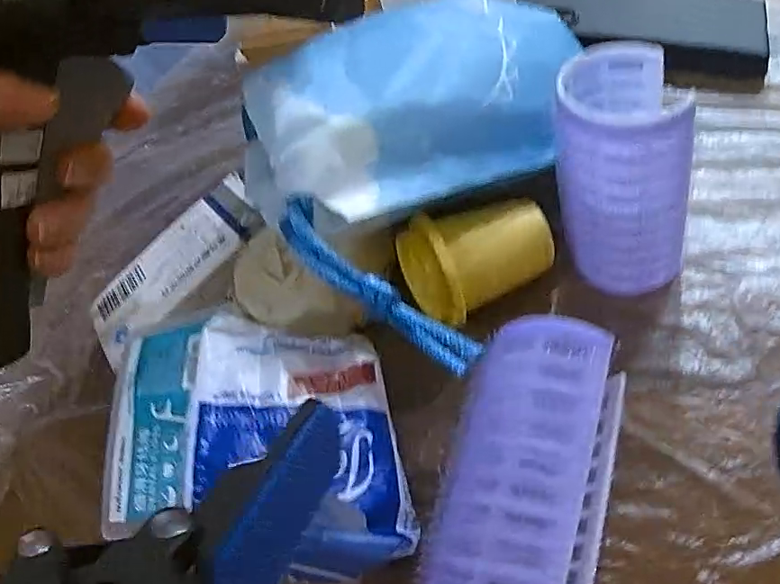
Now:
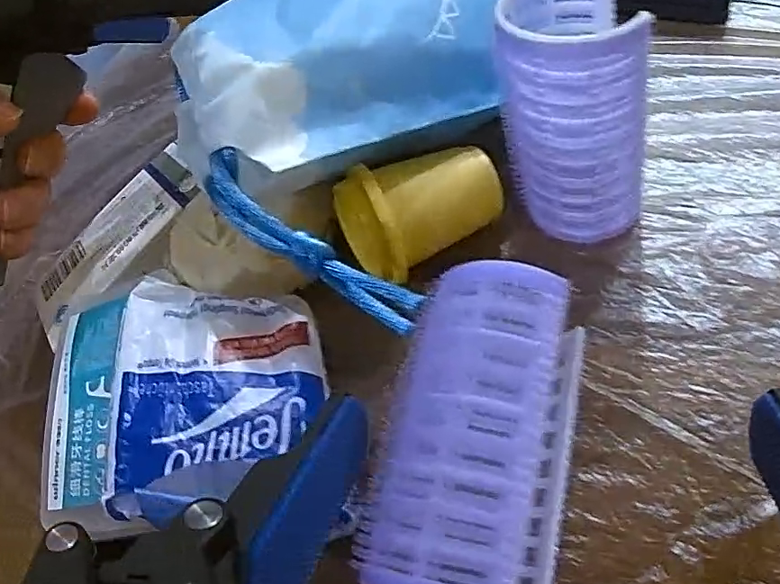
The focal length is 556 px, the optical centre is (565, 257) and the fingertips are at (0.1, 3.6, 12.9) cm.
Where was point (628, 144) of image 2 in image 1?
[672, 210]
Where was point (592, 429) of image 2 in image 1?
[630, 466]
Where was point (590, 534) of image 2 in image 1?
[625, 559]
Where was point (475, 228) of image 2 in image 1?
[528, 279]
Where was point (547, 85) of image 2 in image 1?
[600, 157]
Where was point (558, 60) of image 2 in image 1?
[612, 136]
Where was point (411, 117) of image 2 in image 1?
[472, 172]
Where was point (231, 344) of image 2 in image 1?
[303, 380]
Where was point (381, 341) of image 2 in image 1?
[439, 381]
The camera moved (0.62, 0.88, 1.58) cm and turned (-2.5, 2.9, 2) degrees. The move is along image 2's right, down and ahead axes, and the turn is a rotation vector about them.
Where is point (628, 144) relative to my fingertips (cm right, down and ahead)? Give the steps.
Match in image 1: (672, 210)
Lens distortion: small
With the camera's turn undone = (672, 210) rotated by (2.5, -2.9, -2) degrees = (641, 183)
Parallax in y = 183 − 144 = 39 px
Pixels from centre = 183 − 257 = -74 px
Depth = (focal length × move down − pixels from centre × move ahead) ÷ parallax = (556 × 0.88 − (-74) × 1.58) ÷ 39 = (489.28 − (-116.92)) ÷ 39 = 606.2 ÷ 39 = 15.5 cm
Right of the camera = (x − centre x) × depth ÷ focal length = (628 − 565) × 15.5 ÷ 556 = 1.8 cm
Down from the camera = (y − centre y) × depth ÷ focal length = (144 − 257) × 15.5 ÷ 556 = -3.2 cm
From the fingertips = (right, down, depth) − fingertips = (1.8, -3.2, 15.5) − (0.1, 3.6, 12.9) = (1.7, -6.8, 2.6) cm
Between the fingers? no
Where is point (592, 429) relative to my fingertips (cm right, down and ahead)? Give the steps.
Match in image 1: (630, 466)
Lens distortion: too large to triangulate
Depth by eye ≈ 14.4 cm
Right of the camera = (x − centre x) × depth ÷ focal length = (592 − 565) × 14.4 ÷ 556 = 0.7 cm
Down from the camera = (y − centre y) × depth ÷ focal length = (429 − 257) × 14.4 ÷ 556 = 4.5 cm
From the fingertips = (right, down, depth) − fingertips = (0.7, 4.5, 14.4) − (0.1, 3.6, 12.9) = (0.6, 0.9, 1.5) cm
Between the fingers? maybe
